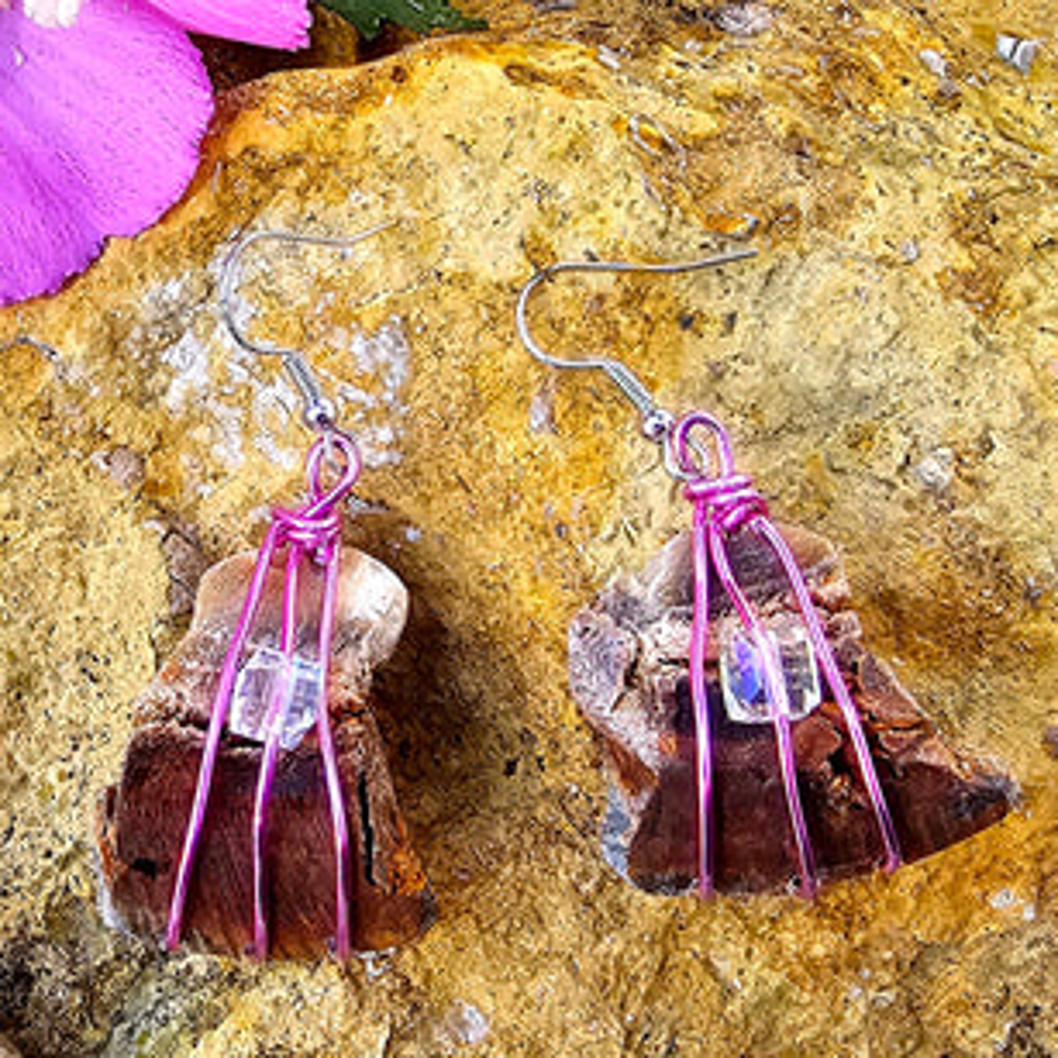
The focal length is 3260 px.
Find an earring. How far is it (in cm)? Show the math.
Pixel: (270, 728)
Edge pixels: (256, 956), (318, 239)
Span in pixels = sqrt((318 - 256)**2 + (956 - 239)**2) = 720 px
Physical span ~ 6.0 cm
Depth = focal length * physical span / span in pixels = 3260 * 6.0 / 720 = 27.2 cm
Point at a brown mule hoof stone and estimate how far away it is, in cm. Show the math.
Pixel: (746, 746)
Edge pixels: (573, 639), (970, 835)
Span in pixels = sqrt((970 - 573)**2 + (835 - 639)**2) = 443 px
Physical span ~ 3.7 cm
Depth = focal length * physical span / span in pixels = 3260 * 3.7 / 443 = 27.2 cm
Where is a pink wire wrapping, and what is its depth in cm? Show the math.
Pixel: (322, 553)
Edge pixels: (253, 945), (322, 429)
Span in pixels = sqrt((322 - 253)**2 + (945 - 429)**2) = 521 px
Physical span ~ 4.5 cm
Depth = focal length * physical span / span in pixels = 3260 * 4.5 / 521 = 28.2 cm
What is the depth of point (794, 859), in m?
0.271
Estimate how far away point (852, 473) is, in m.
0.290
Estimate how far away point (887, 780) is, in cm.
26.9
